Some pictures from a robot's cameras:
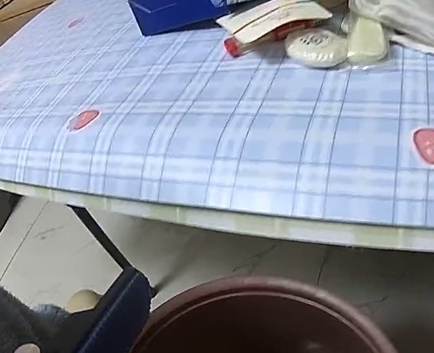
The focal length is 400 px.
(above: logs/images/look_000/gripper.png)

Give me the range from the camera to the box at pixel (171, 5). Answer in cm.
34.5 centimetres
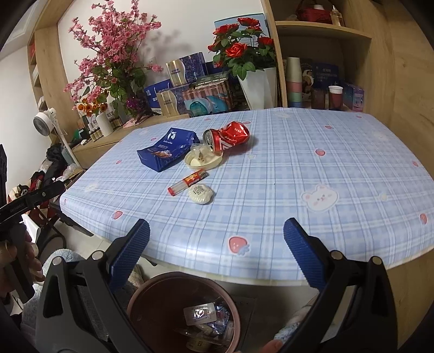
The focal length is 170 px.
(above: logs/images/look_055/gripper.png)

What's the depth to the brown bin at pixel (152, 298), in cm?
32.0 centimetres
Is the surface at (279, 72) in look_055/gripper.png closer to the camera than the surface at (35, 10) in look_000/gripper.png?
yes
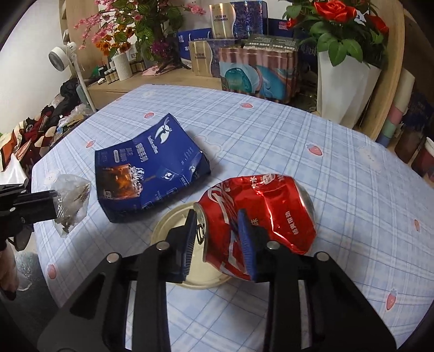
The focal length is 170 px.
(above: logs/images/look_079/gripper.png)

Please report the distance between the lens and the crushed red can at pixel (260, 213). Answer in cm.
12.9 centimetres
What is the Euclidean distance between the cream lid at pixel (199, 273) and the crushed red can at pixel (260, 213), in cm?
7.9 centimetres
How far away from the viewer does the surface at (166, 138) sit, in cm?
22.9 centimetres
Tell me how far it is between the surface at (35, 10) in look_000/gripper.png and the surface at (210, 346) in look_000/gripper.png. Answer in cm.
105.9 centimetres
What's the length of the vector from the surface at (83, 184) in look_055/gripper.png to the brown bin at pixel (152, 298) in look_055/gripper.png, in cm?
45.4 centimetres
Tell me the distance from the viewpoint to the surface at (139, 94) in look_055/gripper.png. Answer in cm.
98.3 centimetres
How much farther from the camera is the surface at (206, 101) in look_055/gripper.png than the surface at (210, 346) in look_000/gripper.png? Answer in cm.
27.3 centimetres
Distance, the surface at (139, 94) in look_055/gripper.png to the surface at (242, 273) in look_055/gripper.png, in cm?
119.9 centimetres
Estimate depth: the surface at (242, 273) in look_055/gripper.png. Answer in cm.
18.5 centimetres
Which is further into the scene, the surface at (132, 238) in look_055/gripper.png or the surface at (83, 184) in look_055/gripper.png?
the surface at (83, 184) in look_055/gripper.png
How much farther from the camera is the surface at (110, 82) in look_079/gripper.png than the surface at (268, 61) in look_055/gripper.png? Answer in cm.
40.6 centimetres
